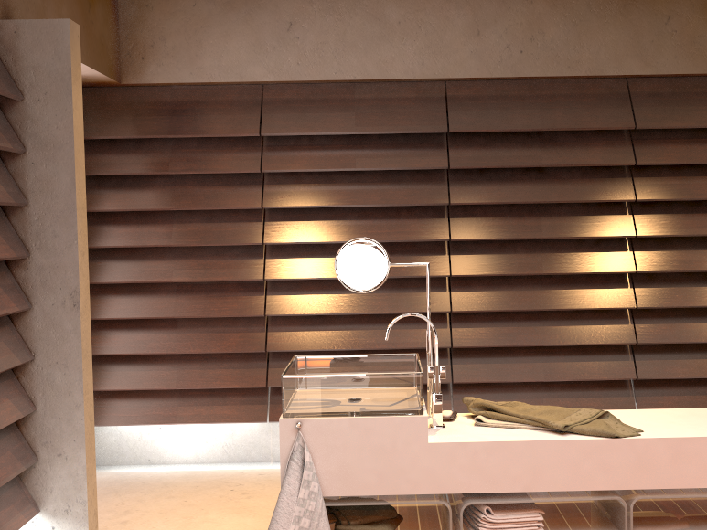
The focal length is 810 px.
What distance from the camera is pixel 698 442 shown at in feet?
7.54

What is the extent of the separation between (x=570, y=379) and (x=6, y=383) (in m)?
2.72

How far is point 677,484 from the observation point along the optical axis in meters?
2.31

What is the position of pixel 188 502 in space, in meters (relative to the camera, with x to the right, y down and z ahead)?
(-0.74, 1.07, 3.70)

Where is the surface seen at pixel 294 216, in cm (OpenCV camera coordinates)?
(-31, -26, 434)

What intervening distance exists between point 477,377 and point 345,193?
1205 millimetres

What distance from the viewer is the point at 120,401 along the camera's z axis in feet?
14.5

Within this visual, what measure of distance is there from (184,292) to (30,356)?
4.59 ft

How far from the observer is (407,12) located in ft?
14.0

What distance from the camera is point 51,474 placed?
10.1 feet

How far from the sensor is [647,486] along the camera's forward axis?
231 cm

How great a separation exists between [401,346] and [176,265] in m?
1.27

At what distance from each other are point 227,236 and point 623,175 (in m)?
2.12

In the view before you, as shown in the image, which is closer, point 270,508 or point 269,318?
point 270,508

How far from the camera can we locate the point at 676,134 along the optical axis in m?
4.25

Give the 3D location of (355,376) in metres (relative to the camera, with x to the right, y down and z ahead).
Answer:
(0.01, 0.32, 2.33)

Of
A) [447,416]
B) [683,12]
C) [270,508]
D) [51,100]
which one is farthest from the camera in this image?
[683,12]

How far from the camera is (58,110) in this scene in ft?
9.82

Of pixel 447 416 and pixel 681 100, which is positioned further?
pixel 681 100

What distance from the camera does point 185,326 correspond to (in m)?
4.38

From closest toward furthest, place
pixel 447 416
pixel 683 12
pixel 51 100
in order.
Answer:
pixel 447 416 < pixel 51 100 < pixel 683 12

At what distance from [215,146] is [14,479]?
1.99 meters

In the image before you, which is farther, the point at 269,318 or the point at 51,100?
the point at 269,318
